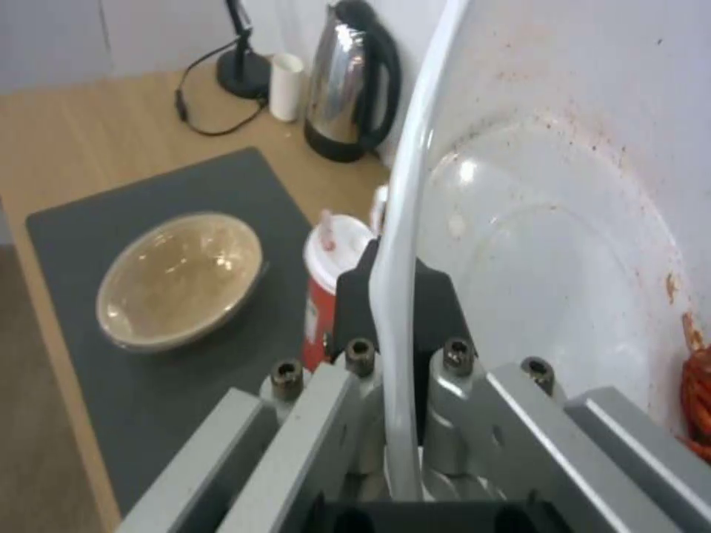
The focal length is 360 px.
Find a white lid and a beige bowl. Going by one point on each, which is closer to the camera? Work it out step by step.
White lid: pixel (349, 235), depth ~ 42.3 cm
Beige bowl: pixel (174, 286), depth ~ 51.8 cm
Comparison: 42.3 < 51.8
Answer: white lid
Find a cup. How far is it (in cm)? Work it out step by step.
Location: (287, 67)
Edges: (270, 86), (301, 89)
Span in the image = sqrt((301 - 270)**2 + (89 - 86)**2) = 31 px
Actual span ~ 7.0 cm
Distance = focal length * actual span / span in the image = 360 * 7.0 / 31 = 81.3 cm
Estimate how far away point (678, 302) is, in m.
0.174
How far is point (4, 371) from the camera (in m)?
1.151
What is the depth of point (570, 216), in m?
0.180
